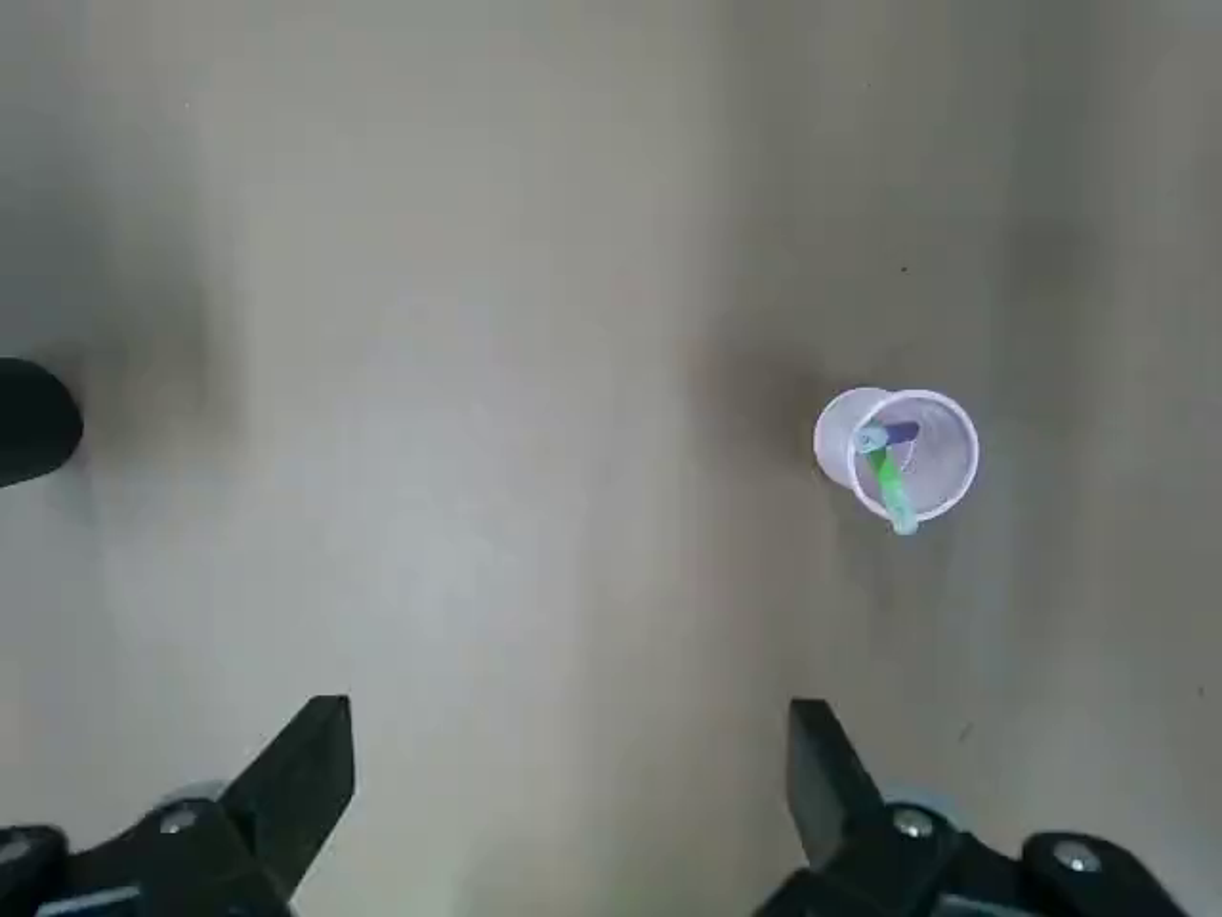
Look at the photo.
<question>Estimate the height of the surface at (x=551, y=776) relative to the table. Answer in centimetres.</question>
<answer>0.0</answer>
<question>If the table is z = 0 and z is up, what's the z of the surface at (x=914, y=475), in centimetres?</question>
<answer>4.6</answer>
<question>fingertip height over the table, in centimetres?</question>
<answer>44.2</answer>
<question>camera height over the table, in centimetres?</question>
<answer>58.7</answer>
